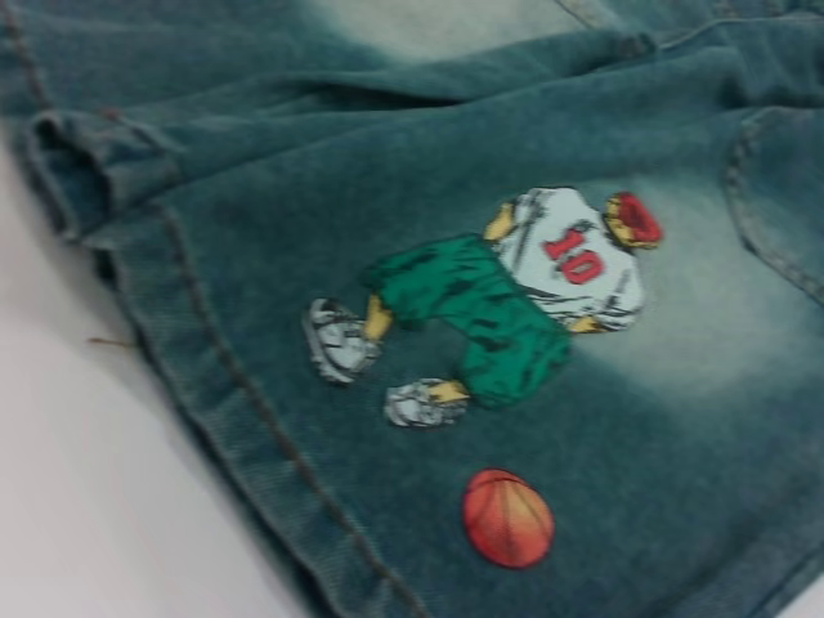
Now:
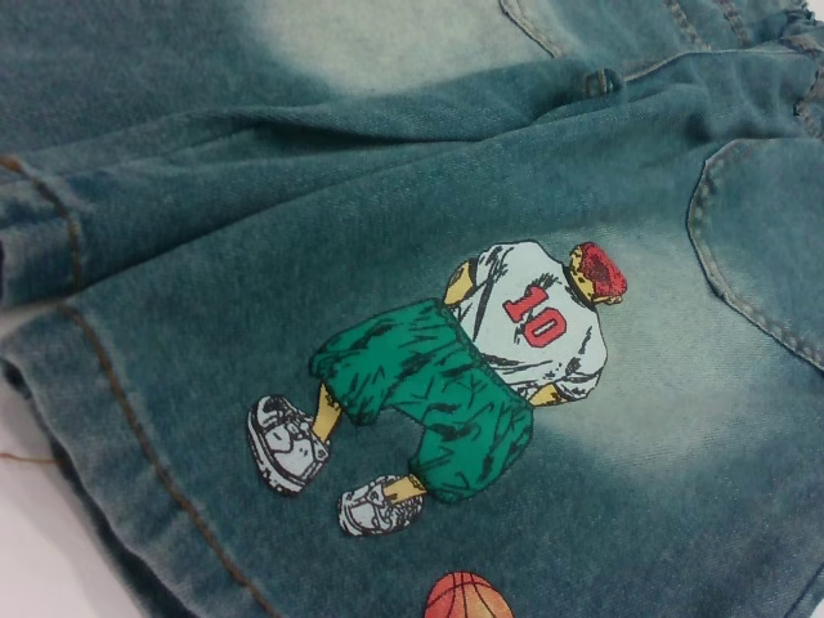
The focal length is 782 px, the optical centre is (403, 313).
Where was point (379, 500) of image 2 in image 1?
[423, 398]
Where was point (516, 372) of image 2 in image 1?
[555, 304]
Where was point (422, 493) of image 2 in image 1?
[466, 398]
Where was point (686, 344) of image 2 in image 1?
[723, 291]
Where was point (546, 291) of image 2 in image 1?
[584, 235]
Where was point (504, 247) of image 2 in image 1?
[542, 191]
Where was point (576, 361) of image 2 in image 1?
[613, 298]
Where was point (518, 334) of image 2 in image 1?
[556, 271]
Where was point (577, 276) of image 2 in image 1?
[615, 222]
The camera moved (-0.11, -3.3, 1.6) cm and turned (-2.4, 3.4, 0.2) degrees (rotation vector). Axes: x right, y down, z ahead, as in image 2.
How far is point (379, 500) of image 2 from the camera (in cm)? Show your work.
In image 1: (423, 398)
Lens distortion: small
Corrected for the turn = (423, 398) rotated by (2.4, -3.4, -0.2) degrees = (377, 365)
Parallax in y = 365 - 500 = -135 px
Pixels from centre = 365 - 313 = 52 px
Depth = (focal length * move down - pixels from centre * move ahead) / parallax = (782 * (-3.3) - 52 * 1.6) / (-135) = (-2580.6 - 83.2) / (-135) = -2663.8 / (-135) = 19.7 cm
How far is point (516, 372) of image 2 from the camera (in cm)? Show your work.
In image 1: (555, 304)
Lens distortion: small
Corrected for the turn = (555, 304) rotated by (2.4, -3.4, -0.2) degrees = (507, 271)
Parallax in y = 271 - 372 = -101 px
Pixels from centre = 271 - 313 = -42 px
Depth = (focal length * move down - pixels from centre * move ahead) / parallax = (782 * (-3.3) - (-42) * 1.6) / (-101) = (-2580.6 - (-67.2)) / (-101) = -2513.4 / (-101) = 24.9 cm
